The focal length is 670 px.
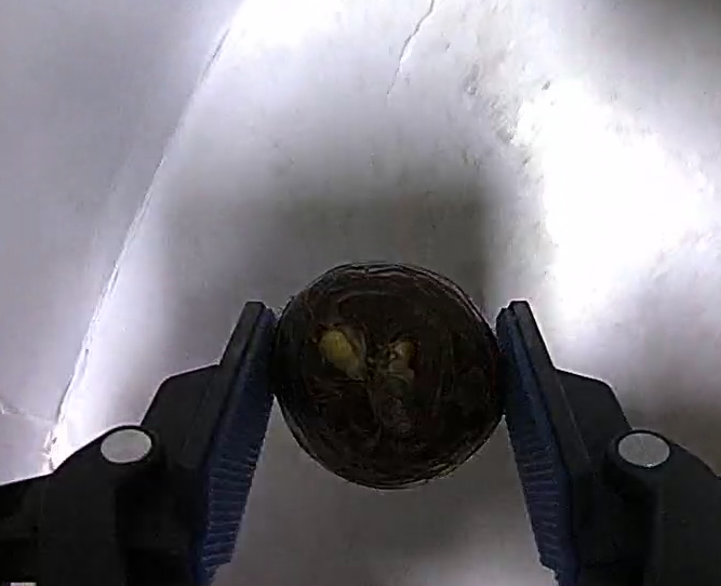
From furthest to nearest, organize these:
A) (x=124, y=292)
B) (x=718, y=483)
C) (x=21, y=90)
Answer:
(x=124, y=292) → (x=21, y=90) → (x=718, y=483)

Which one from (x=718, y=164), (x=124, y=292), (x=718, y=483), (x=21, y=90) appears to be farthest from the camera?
(x=124, y=292)

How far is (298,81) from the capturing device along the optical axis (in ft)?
0.462

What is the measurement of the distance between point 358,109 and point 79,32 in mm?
61

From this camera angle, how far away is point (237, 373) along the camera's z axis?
100 millimetres

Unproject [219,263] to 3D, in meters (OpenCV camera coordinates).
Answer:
(-0.032, -0.006, 0.150)

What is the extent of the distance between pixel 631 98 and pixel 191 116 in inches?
3.90

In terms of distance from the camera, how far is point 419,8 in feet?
0.440

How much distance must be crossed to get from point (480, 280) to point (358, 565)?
0.076m

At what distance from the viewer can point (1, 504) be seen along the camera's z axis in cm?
7.5

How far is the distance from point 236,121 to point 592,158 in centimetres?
7.9

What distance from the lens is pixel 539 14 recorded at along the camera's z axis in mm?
130

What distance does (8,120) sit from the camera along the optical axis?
0.105m

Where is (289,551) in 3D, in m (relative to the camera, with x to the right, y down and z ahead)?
(-0.018, 0.065, 0.157)

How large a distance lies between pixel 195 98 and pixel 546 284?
8.9 cm

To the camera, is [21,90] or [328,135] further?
[328,135]

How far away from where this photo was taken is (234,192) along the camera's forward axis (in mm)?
147

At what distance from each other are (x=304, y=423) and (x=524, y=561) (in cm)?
7.4

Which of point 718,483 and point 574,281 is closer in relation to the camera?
point 718,483

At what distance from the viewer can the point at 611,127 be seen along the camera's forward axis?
0.131 m

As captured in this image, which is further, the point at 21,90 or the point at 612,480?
the point at 21,90

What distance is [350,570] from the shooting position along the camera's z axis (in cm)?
15.5

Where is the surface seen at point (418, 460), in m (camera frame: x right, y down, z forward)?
(0.009, 0.027, 0.105)
